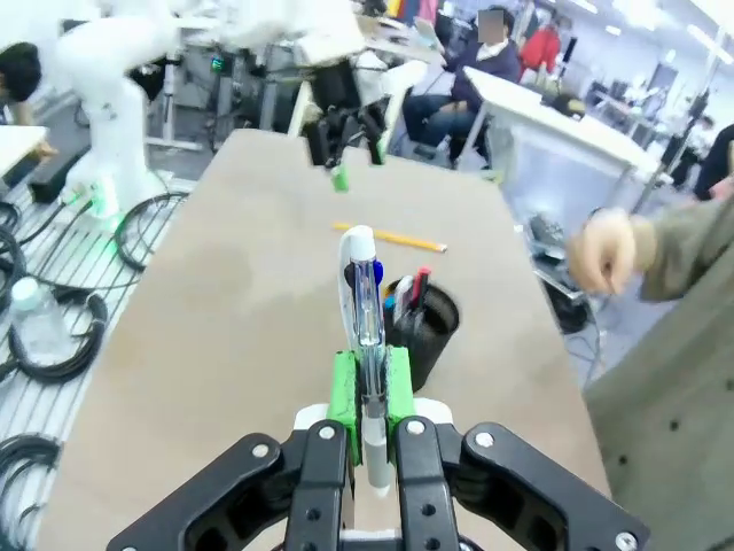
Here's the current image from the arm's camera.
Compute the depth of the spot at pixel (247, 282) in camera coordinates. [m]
0.50 metres

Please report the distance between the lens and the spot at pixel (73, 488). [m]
0.27 metres

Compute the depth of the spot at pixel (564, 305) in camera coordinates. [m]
2.06 metres

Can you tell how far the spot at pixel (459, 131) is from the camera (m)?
2.44 metres

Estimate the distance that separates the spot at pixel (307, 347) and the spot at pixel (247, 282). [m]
0.12 metres

